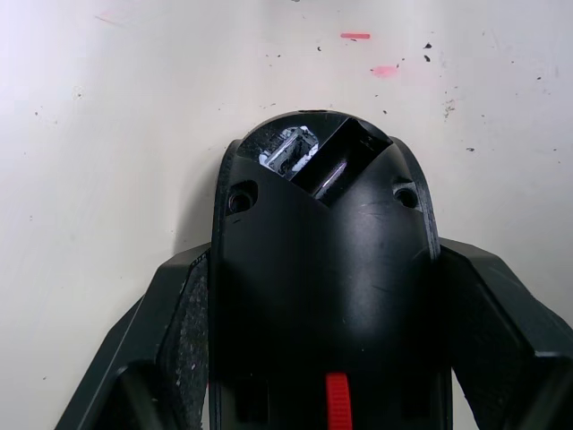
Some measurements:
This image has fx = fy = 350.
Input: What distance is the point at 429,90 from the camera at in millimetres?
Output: 126 millimeters.
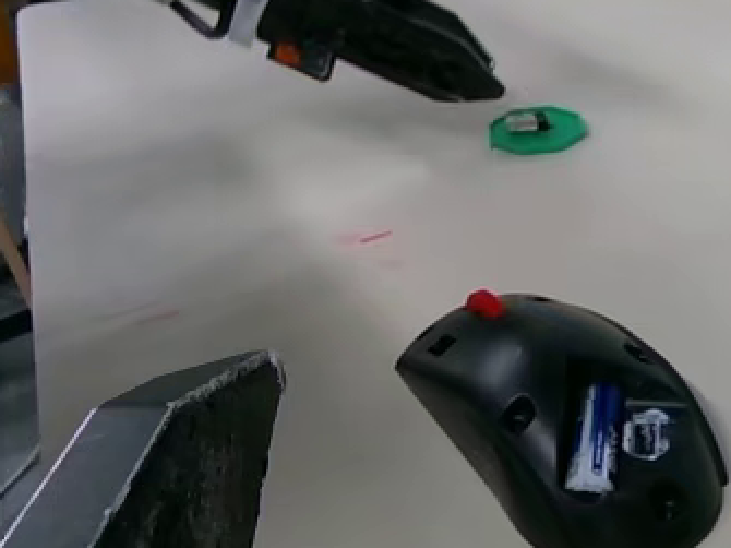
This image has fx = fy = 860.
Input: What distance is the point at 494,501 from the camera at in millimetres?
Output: 227 millimeters.
